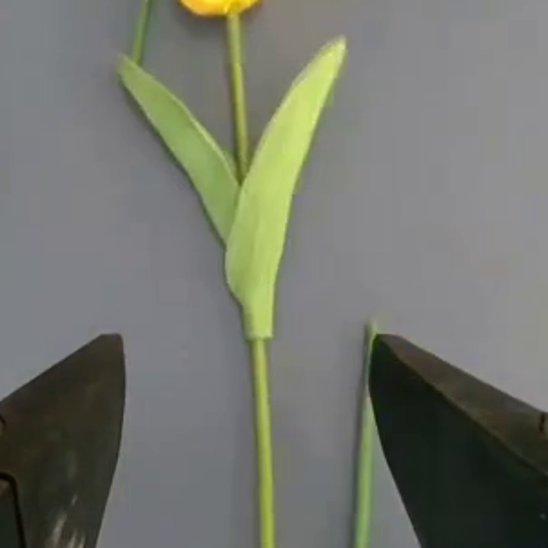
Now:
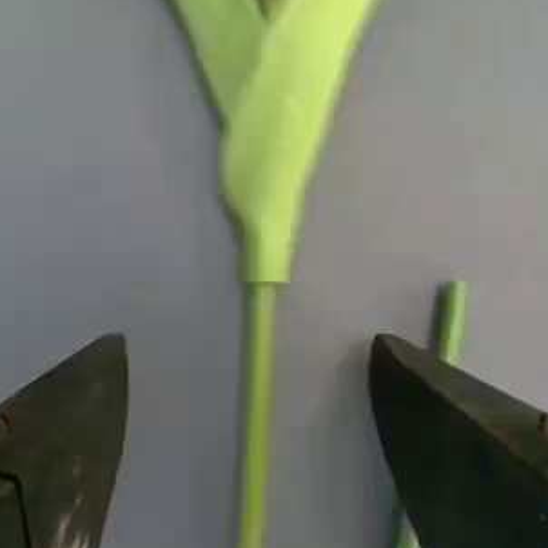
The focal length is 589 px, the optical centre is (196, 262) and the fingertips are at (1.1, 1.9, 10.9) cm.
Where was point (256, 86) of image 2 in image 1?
[239, 223]
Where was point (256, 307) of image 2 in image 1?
[255, 355]
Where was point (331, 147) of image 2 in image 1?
[291, 248]
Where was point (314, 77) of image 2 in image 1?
[274, 211]
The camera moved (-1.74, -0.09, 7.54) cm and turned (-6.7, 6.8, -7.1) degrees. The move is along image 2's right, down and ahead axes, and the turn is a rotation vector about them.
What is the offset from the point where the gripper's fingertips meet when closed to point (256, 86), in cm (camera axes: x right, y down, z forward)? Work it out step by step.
In image 1: (239, 223)
Lens distortion: small
Corrected for the turn = (239, 223) rotated by (6.7, -6.8, 7.1) degrees = (178, 155)
Shift in x = 178 - 256 = -78 px
Pixels from centre = 178 - 196 = -18 px
Depth = (focal length * move right - pixels from centre * move ahead) / shift = (589 * (-1.74) - (-18) * 7.54) / (-78) = (-1024.86 - (-135.72)) / (-78) = -889.14 / (-78) = 11.4 cm
Right of the camera = (x - centre x) * depth / focal length = (256 - 196) * 11.4 / 589 = 1.2 cm
Down from the camera = (y - centre y) * depth / focal length = (86 - 262) * 11.4 / 589 = -3.4 cm
Offset = (right, down, depth) - fingertips = (1.2, -3.4, 11.4) - (1.1, 1.9, 10.9) = (0.1, -5.3, 0.5) cm
Is that point where the fingertips would close? no
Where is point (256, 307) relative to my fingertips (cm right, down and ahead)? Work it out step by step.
In image 1: (255, 355)
Lens distortion: small
Corrected for the turn = (255, 355) rotated by (6.7, -6.8, 7.1) degrees = (177, 287)
Shift in x = 177 - 256 = -79 px
Pixels from centre = 177 - 196 = -19 px
Depth = (focal length * move right - pixels from centre * move ahead) / shift = (589 * (-1.74) - (-19) * 7.54) / (-79) = (-1024.86 - (-143.26)) / (-79) = -881.6 / (-79) = 11.2 cm
Right of the camera = (x - centre x) * depth / focal length = (256 - 196) * 11.2 / 589 = 1.1 cm
Down from the camera = (y - centre y) * depth / focal length = (307 - 262) * 11.2 / 589 = 0.9 cm
Offset = (right, down, depth) - fingertips = (1.1, 0.9, 11.2) - (1.1, 1.9, 10.9) = (0.0, -1.0, 0.3) cm
Is that point where the fingertips would close? maybe
